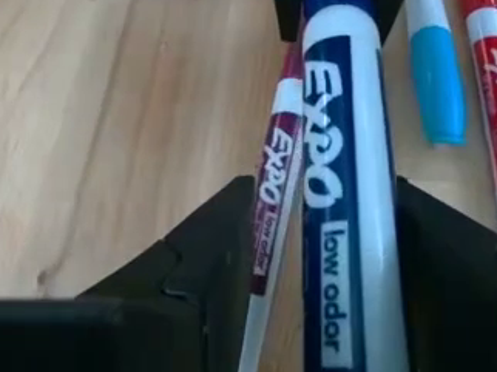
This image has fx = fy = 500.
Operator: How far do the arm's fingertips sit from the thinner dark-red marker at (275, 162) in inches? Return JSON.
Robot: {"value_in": 1.0}
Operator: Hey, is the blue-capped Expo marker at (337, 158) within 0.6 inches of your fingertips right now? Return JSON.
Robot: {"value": false}
